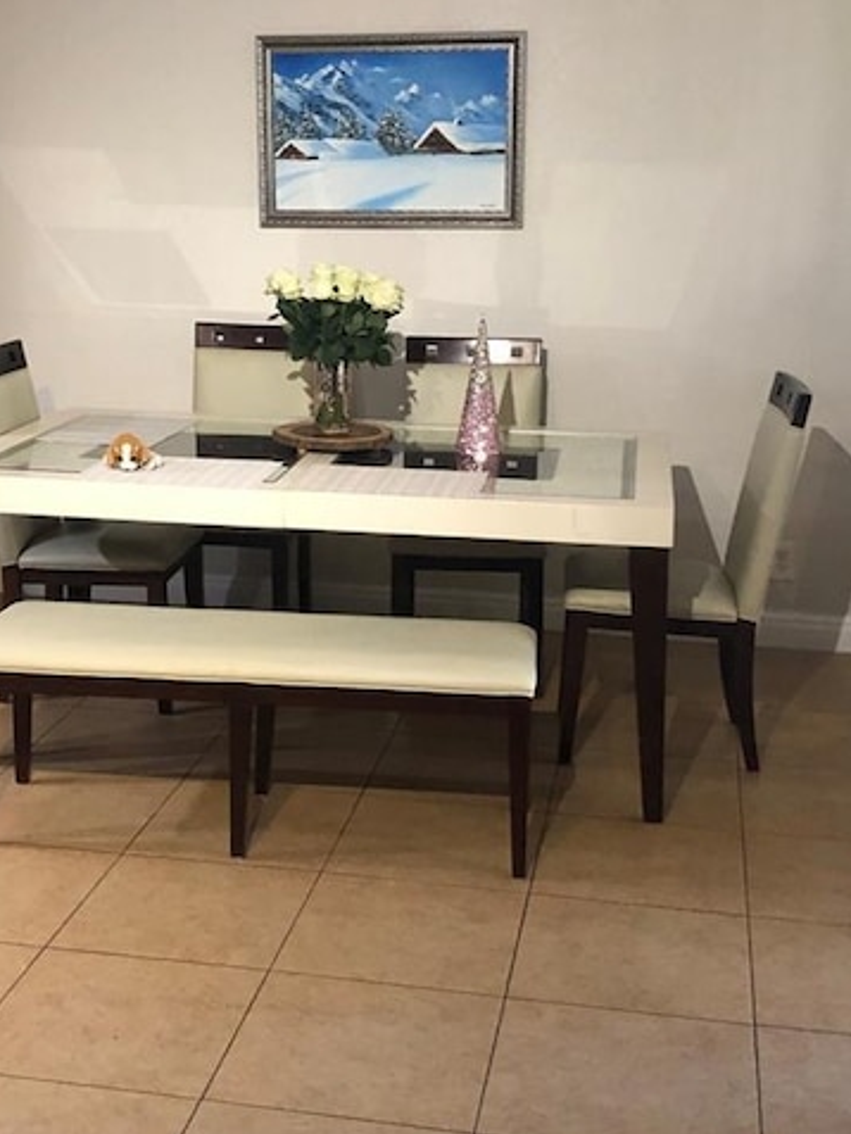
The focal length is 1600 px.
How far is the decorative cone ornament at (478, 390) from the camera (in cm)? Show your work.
Edge pixels: (479, 322), (479, 474)
True span ≈ 35.2 cm
Span in the image = 474 − 322 = 152 px
Distance = focal length × true span ÷ span in the image = 1600 × 35.2 ÷ 152 = 370.5 cm
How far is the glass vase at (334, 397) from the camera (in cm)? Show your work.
Edge pixels: (329, 364), (332, 432)
True span ≈ 16.7 cm
Span in the image = √((332 − 329)² + (432 − 364)²) = 68 px
Distance = focal length × true span ÷ span in the image = 1600 × 16.7 ÷ 68 = 392.9 cm
